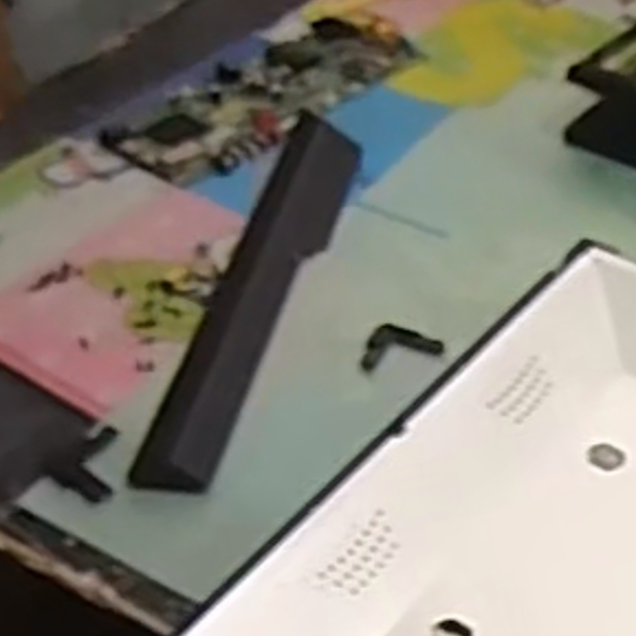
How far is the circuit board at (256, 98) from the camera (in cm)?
102.3
